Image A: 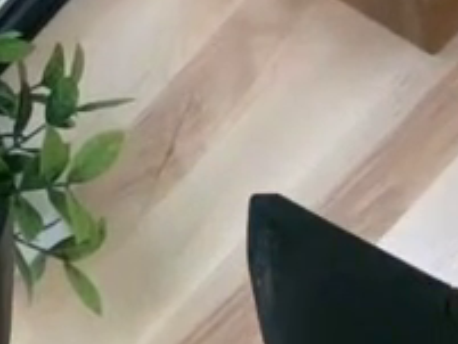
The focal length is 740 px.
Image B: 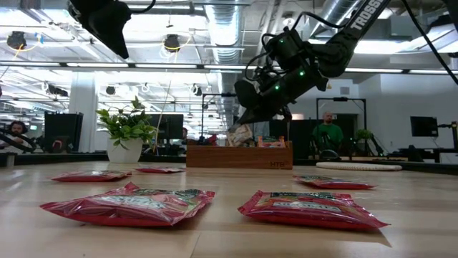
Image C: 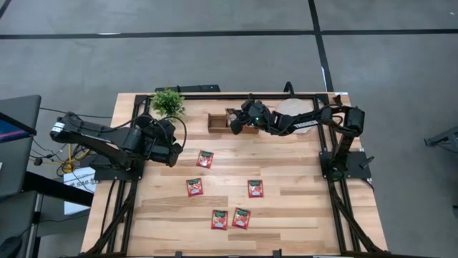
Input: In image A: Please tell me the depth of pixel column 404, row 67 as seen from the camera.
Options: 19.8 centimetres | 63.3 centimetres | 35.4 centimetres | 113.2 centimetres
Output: 35.4 centimetres
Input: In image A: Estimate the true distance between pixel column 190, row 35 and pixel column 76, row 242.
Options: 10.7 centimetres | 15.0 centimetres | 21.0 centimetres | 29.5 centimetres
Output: 15.0 centimetres
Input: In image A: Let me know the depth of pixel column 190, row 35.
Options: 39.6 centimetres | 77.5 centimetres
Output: 39.6 centimetres
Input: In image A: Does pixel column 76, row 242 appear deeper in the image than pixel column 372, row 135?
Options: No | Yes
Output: No
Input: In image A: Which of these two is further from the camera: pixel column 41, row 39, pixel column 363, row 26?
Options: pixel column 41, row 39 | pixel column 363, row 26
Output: pixel column 41, row 39
